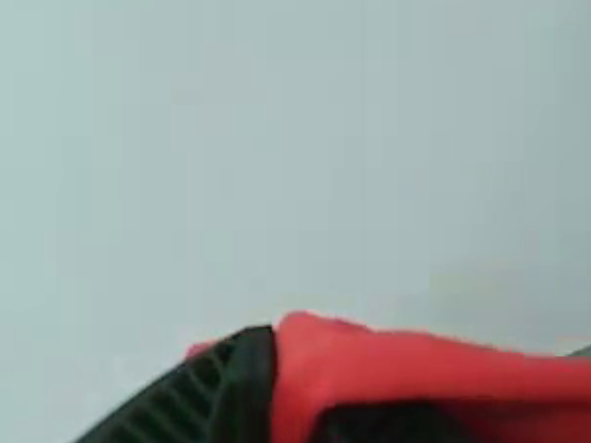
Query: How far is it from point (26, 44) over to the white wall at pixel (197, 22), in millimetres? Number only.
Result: 99
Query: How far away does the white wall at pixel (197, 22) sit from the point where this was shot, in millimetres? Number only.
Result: 529
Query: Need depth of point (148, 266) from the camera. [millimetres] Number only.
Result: 575
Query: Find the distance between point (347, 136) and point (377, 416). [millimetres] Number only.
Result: 460
